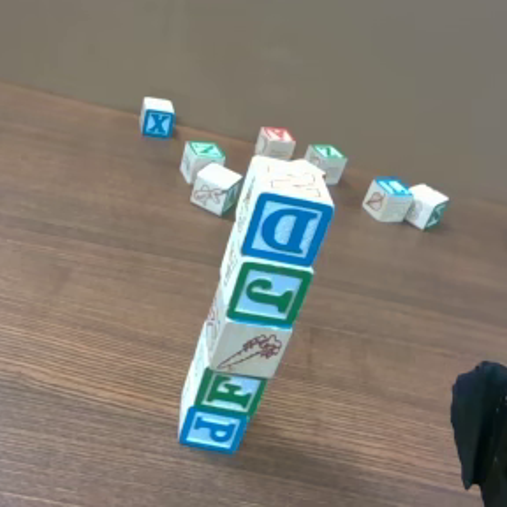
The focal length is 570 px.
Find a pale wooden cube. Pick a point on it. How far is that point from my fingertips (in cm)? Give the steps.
Where the fingertips would meet: at (185, 394), depth ≈ 9.5 cm
Pale wooden cube: at (215, 182), depth ≈ 47.1 cm
Forward = object depth - fingertip depth = 47.1 - 9.5 = 37.6 cm
Right of the fingertips ≈ 2.1 cm
Down from the fingertips ≈ -4.2 cm
Total distance = √(forward² + right² + down²) = √(37.6² + 2.1² + (-4.2)²) = 37.9 cm
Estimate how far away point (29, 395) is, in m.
0.288
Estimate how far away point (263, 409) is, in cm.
31.4
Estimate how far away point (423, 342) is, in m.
0.394
